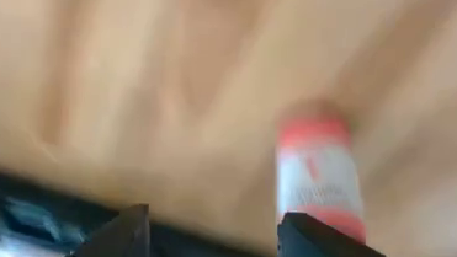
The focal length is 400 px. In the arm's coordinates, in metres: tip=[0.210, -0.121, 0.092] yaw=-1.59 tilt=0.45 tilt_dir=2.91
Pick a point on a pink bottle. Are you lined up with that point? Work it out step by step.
Pink bottle: at (317, 181)
Going straight down, the gripper lands at: (227, 44)
Error right in the image ≈ 0.045 m
Error up in the image ≈ -0.044 m
Image right, in the arm's axes = (cos(yaw), sin(yaw)) = (cos(-1.59), sin(-1.59)) = (-0.019, -1.000)
Image up, in the arm's axes = (-sin(yaw), cos(yaw)) = (1.000, -0.019)
Move = error right * image right + error up * image up = 0.045 * (-0.019, -1.000) + (-0.044) * (1.000, -0.019) = (-0.045, -0.044) m
Goal = tip + move = (0.210, -0.121) + (-0.045, -0.044) = (0.165, -0.165) m
Length of the move = sqrt((-0.045)^2 + (-0.044)^2) = 0.063 m
Lined up (within 0.02 m)? 0.063 >= 0.02, so no
